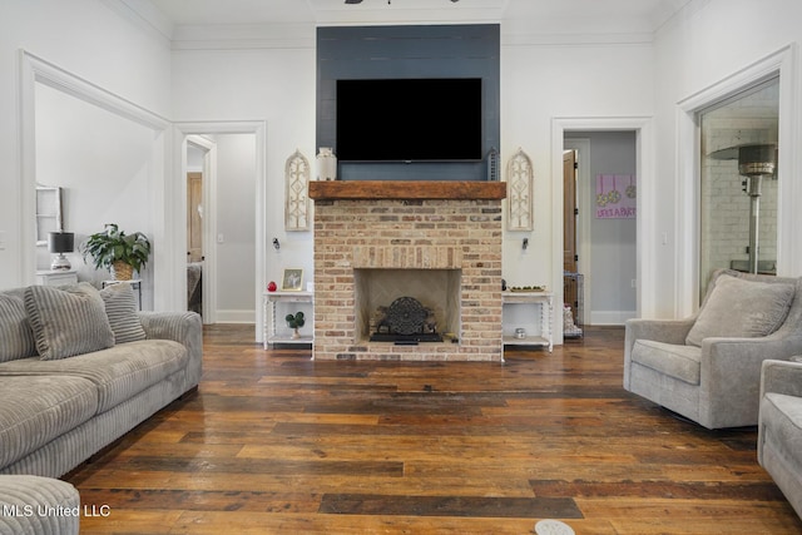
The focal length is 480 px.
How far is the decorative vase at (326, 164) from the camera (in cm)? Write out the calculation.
Edges: (326, 147), (326, 180)
True size ≈ 30.2 cm
Size in pixels = 180 - 147 = 33 px
Distance = focal length · true size / size in pixels = 480 · 30.2 / 33 = 439.3 cm
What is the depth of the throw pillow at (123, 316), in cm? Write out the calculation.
Edges: (114, 283), (132, 342)
True size ≈ 38.4 cm
Size in pixels = √((132 - 114)² + (342 - 283)²) = 62 px
Distance = focal length · true size / size in pixels = 480 · 38.4 / 62 = 297.3 cm
